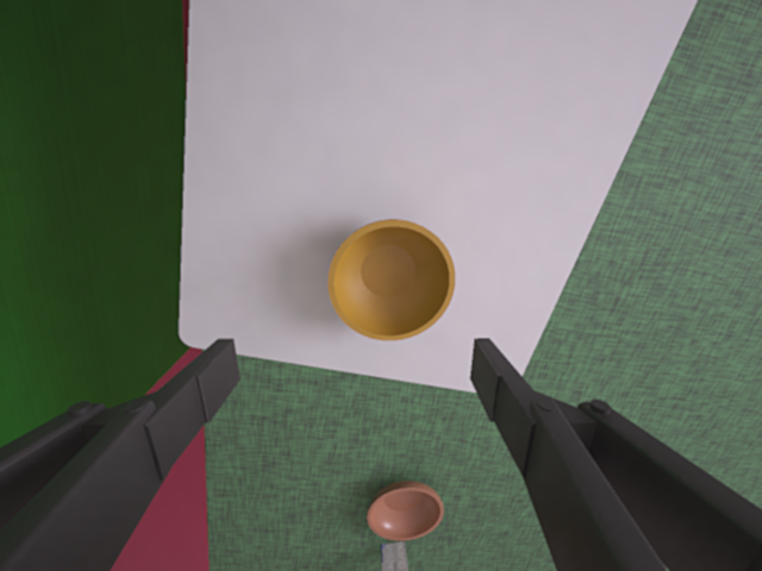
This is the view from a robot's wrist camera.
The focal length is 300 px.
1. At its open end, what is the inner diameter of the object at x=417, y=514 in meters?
0.080
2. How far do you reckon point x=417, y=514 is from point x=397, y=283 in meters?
0.303
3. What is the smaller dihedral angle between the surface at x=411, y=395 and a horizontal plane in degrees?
0
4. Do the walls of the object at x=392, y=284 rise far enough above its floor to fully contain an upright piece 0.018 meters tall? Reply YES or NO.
YES
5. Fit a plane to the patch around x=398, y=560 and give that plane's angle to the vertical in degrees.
0
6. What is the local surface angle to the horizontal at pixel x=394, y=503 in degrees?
1
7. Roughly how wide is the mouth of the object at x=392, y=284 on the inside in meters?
0.089
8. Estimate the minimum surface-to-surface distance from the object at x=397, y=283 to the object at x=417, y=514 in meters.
0.195
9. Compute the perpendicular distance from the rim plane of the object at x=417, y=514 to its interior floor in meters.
0.020
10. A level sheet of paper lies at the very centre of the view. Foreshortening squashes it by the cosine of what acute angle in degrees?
20
